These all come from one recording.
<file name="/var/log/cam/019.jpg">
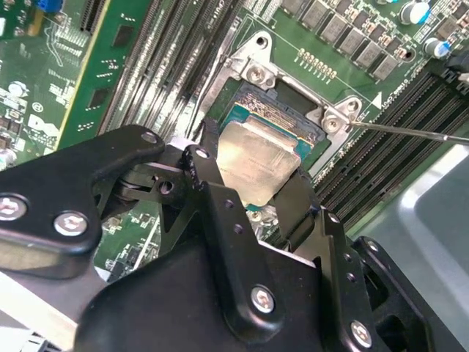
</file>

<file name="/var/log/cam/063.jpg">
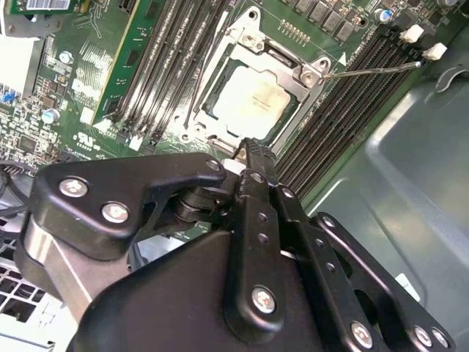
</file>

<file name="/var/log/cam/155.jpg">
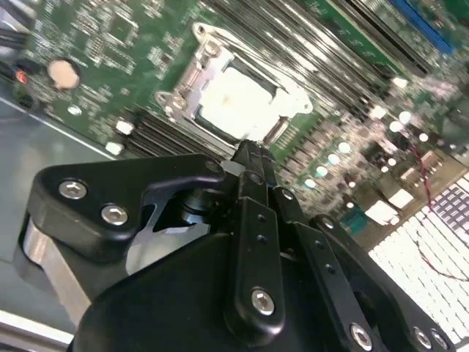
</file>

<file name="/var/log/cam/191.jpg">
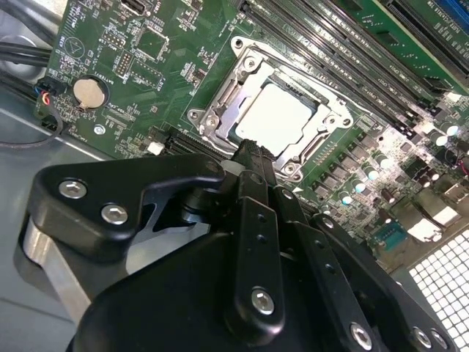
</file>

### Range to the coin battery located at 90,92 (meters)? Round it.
Around 0.19 meters.

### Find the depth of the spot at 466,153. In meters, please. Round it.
Around 0.21 meters.

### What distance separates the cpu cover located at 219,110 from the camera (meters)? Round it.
Around 0.20 meters.

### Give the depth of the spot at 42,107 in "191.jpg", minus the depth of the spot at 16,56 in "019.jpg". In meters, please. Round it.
0.06 meters.

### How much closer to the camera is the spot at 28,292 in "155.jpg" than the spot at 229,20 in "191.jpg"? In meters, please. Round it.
0.05 meters.

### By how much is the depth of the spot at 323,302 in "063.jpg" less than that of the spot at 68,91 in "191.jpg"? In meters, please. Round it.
0.12 meters.

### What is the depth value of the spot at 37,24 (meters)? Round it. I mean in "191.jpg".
Around 0.19 meters.

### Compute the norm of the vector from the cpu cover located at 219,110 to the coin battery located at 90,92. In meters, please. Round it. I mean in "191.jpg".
Around 0.09 meters.

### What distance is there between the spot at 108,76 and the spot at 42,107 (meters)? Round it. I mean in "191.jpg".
Around 0.05 meters.

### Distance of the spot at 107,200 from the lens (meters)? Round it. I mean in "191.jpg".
Around 0.07 meters.

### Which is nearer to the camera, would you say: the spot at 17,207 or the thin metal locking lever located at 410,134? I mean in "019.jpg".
The spot at 17,207.

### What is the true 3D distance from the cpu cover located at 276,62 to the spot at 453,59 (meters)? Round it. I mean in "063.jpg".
Around 0.11 meters.

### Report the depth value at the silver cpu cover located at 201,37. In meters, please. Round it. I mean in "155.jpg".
Around 0.20 meters.

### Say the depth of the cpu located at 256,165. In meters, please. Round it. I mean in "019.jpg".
Around 0.14 meters.

